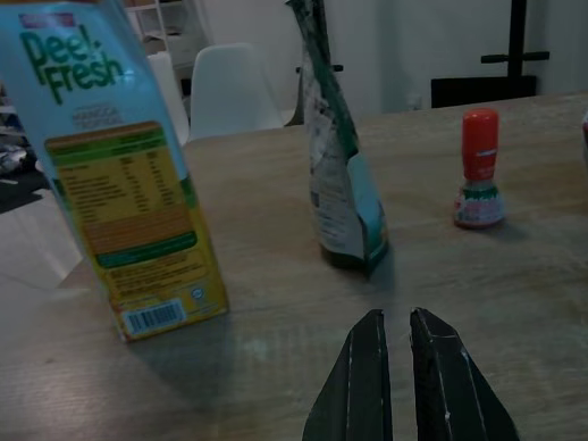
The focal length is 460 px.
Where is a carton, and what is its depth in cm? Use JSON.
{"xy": [107, 169], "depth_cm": 23.3}
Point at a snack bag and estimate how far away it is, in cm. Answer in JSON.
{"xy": [334, 169], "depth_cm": 28.3}
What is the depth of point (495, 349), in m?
0.248
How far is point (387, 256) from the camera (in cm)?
34.7
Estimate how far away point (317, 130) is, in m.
0.281
